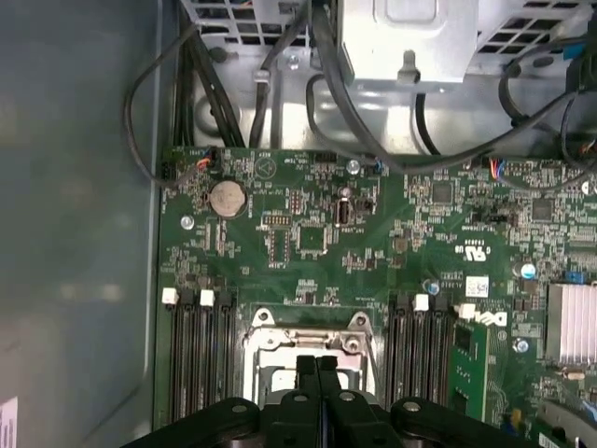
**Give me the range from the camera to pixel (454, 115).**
8.9in.

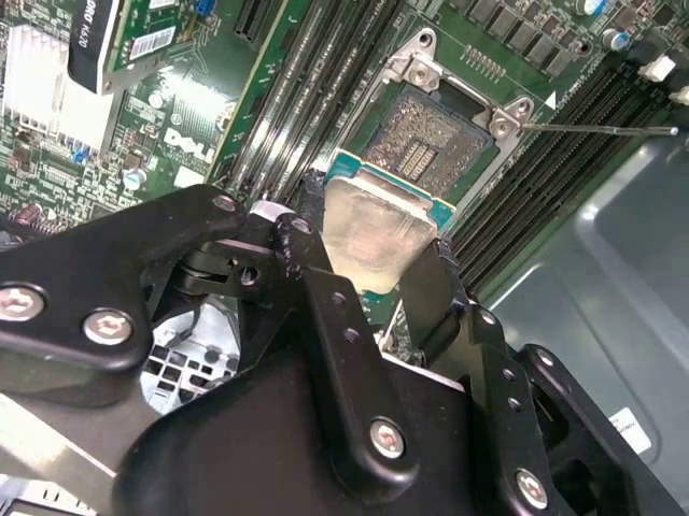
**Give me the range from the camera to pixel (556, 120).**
7.8in.

